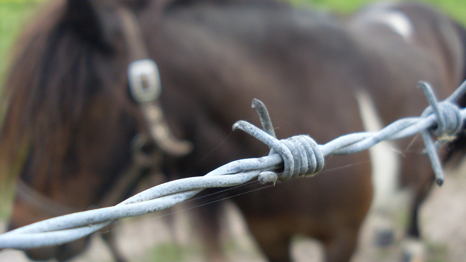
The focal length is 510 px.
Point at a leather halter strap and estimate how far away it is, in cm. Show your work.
Position in the image: (148, 87)
Endpoints: (121, 6), (172, 155)
Size in pixels = √((172 - 121)² + (155 - 6)²) = 157 px
True size ≈ 21.1 cm
Depth = focal length × true size / size in pixels = 510 × 21.1 / 157 = 68.5 cm
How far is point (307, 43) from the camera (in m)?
0.78
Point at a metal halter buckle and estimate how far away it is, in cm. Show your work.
Position in the image: (144, 80)
Endpoints: (141, 60), (148, 101)
Size in pixels = √((148 - 141)² + (101 - 60)²) = 42 px
True size ≈ 5.5 cm
Depth = focal length × true size / size in pixels = 510 × 5.5 / 42 = 66.8 cm
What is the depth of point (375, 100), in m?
0.82
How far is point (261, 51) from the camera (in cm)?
74.8
